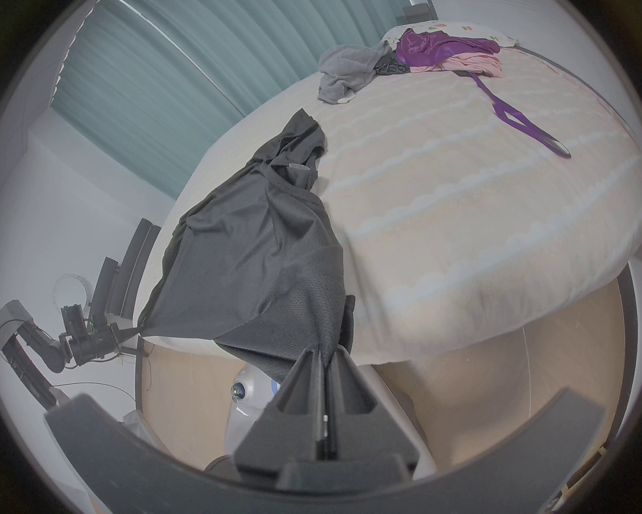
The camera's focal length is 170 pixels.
distance from the surface at (400,198) to the surface at (241,230)? No need to be exact. Tell me briefly.
I'd say 242 millimeters.
What's the distance to the surface at (406,260) from the camera position? No need to be exact. Tell me briefly.
It's 140 millimeters away.
Measure the surface at (401,341) to the surface at (401,287), straight line. No need to be exact. Tell me briefly.
About 44 millimeters apart.
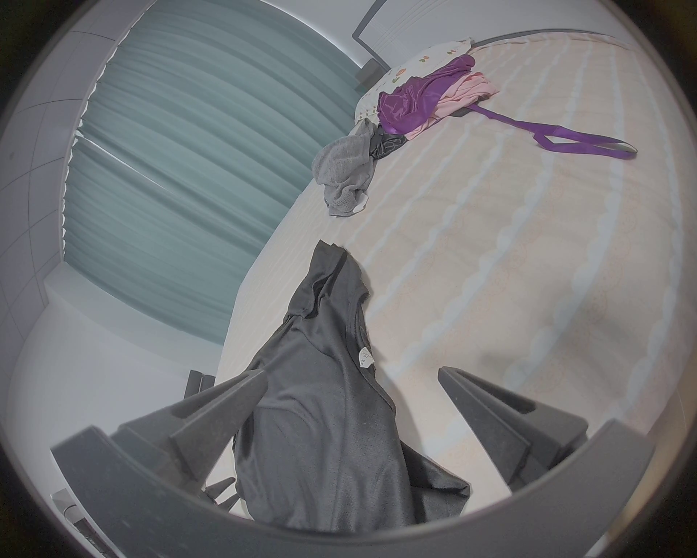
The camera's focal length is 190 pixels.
distance from the surface at (279,336) to the surface at (390,426)? No need to be exact. Tell me briefly.
I'd say 304 millimeters.
What's the distance to the surface at (219,256) from the camera position? No need to be exact. Tell me briefly.
It's 1552 millimeters away.
Measure the surface at (432,303) to the surface at (360,270), straight line. No need to be exact. Tell me briefly.
About 122 millimeters apart.
